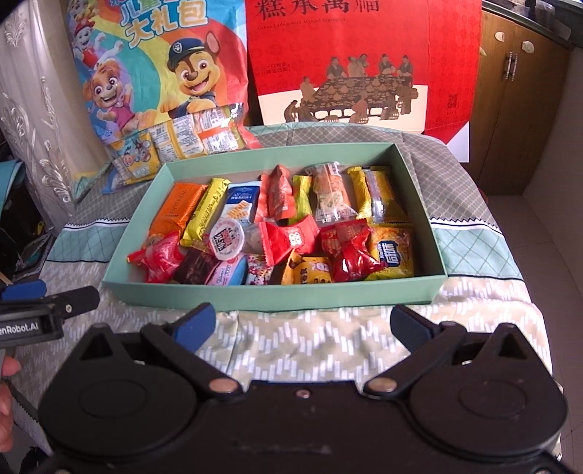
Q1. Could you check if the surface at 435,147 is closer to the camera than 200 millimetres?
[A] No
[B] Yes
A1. [A] No

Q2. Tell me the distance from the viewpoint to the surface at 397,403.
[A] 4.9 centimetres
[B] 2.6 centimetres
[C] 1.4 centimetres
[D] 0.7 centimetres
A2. [A] 4.9 centimetres

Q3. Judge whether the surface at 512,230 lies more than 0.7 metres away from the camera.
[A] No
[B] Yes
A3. [B] Yes

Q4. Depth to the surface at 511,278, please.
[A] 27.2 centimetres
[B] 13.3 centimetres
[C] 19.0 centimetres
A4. [A] 27.2 centimetres

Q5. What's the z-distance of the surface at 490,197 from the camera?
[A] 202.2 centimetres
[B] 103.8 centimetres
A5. [B] 103.8 centimetres

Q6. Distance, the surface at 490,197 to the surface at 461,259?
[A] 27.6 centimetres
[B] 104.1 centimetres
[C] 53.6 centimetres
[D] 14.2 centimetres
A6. [B] 104.1 centimetres

